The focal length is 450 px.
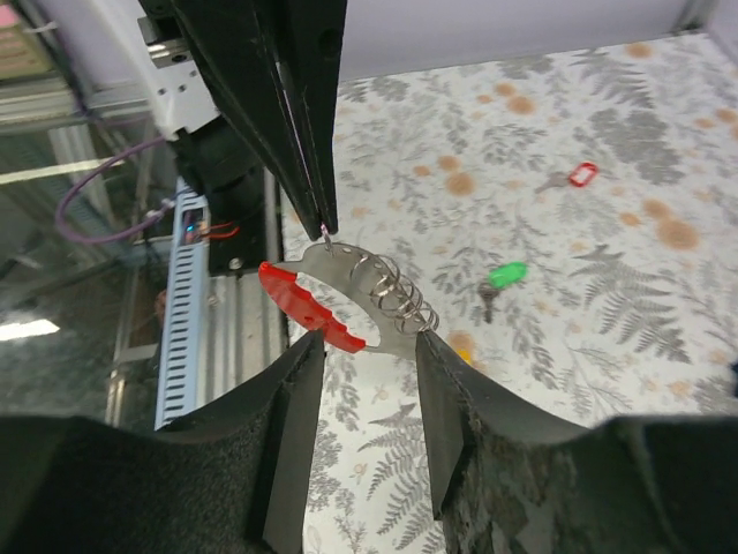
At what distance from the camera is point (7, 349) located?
19.68 inches

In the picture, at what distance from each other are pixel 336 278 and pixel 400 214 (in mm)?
374

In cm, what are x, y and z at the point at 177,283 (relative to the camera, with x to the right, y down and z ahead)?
(-23.2, 0.1, 53.2)

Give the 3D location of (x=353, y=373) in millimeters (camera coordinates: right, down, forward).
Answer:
(-20, 94, 467)

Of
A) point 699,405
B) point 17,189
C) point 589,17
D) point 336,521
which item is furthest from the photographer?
point 589,17

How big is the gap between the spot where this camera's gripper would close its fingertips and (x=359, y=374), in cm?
32.6

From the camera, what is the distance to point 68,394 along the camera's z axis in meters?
0.470

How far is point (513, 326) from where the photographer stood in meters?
0.484

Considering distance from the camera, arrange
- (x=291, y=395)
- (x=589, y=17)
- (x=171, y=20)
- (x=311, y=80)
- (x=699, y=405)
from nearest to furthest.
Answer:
(x=291, y=395) < (x=311, y=80) < (x=171, y=20) < (x=699, y=405) < (x=589, y=17)

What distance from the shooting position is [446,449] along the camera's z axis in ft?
0.309

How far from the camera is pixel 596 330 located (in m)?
0.476

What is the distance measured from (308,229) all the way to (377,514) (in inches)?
12.24

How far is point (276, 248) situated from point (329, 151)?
39.7cm

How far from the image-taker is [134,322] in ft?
1.673

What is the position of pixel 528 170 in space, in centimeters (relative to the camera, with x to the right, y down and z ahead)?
(20.6, -14.8, 59.5)

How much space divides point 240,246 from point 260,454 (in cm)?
50.2

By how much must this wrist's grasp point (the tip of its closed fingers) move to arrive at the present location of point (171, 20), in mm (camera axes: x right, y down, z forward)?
(-75, -117, 18)

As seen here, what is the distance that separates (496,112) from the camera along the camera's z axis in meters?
0.654

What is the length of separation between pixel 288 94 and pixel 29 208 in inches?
25.00

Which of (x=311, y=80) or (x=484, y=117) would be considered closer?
(x=311, y=80)

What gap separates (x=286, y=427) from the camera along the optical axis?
3.44 inches

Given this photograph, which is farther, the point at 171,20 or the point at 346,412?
the point at 346,412

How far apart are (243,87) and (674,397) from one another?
48.0 cm

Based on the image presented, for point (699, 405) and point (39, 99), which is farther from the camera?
point (39, 99)

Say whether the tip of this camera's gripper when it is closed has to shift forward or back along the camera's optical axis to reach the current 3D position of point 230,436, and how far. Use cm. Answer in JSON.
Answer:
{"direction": "back", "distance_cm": 8.5}

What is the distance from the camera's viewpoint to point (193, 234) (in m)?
0.568

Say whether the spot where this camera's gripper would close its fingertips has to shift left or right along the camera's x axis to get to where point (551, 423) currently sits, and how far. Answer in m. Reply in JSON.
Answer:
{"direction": "right", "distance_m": 0.031}
